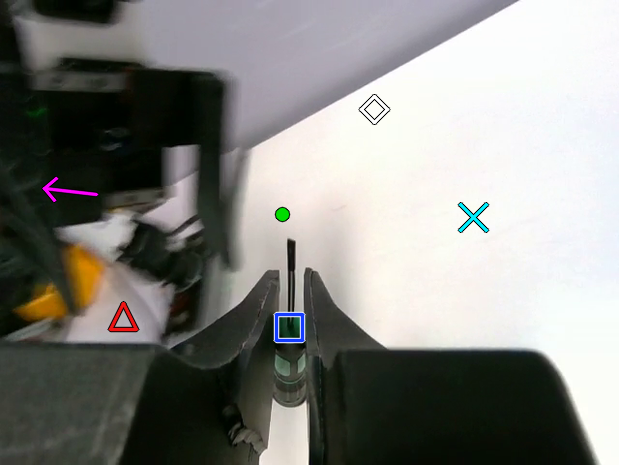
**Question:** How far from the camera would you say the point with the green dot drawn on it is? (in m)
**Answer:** 0.600 m

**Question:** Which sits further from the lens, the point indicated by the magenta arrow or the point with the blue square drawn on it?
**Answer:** the point indicated by the magenta arrow

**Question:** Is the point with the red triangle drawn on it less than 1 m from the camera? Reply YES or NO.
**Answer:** YES

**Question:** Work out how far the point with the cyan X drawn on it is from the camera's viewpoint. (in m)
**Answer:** 0.423 m

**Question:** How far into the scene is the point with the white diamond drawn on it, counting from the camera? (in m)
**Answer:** 0.604 m

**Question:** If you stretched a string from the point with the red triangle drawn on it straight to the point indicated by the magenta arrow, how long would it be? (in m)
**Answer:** 0.537 m

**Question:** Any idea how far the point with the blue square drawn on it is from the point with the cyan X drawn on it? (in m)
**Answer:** 0.356 m

